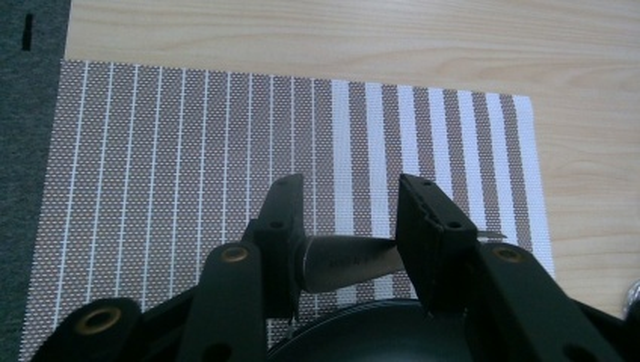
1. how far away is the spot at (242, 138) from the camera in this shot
19 cm
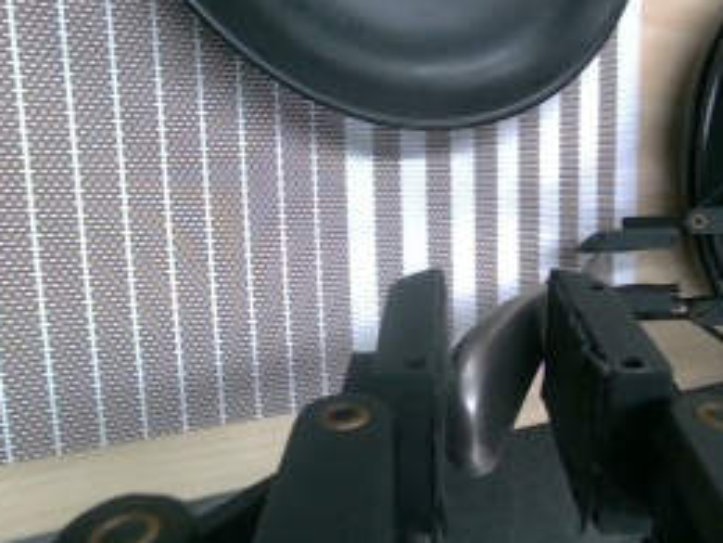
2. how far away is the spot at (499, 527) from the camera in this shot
37 cm
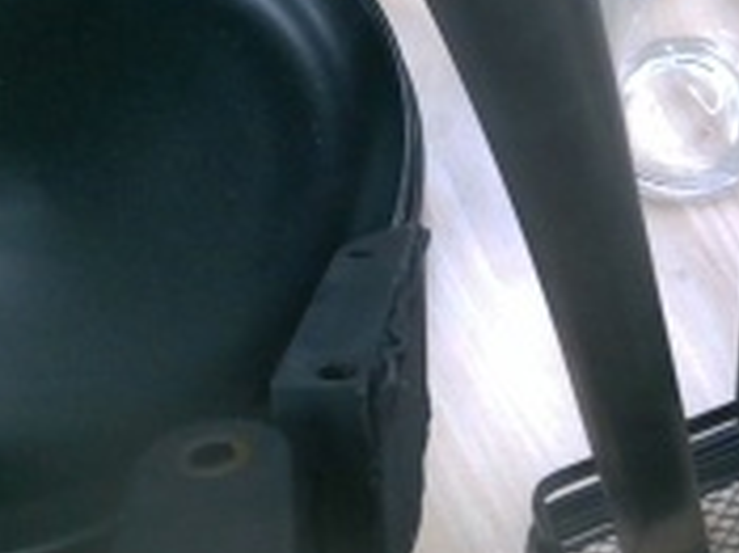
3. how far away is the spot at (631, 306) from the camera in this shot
7 cm
